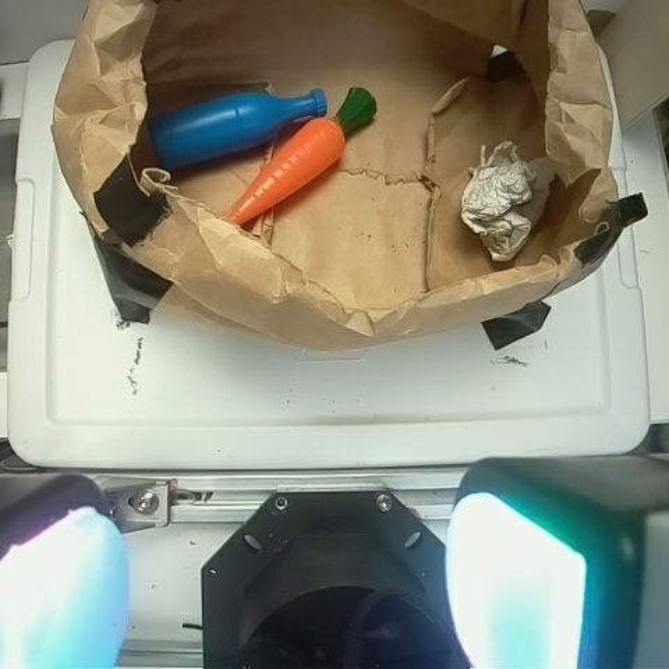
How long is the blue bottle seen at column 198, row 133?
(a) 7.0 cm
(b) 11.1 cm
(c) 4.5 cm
(b)
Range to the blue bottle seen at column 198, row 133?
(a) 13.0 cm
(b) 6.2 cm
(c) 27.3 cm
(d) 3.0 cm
(c)
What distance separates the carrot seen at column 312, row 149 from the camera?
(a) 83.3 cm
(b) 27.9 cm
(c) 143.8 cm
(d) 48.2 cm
(b)
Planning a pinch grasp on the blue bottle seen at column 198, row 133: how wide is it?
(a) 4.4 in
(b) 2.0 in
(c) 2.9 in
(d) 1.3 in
(d)
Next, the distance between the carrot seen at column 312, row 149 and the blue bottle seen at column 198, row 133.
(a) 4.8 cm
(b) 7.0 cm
(b)
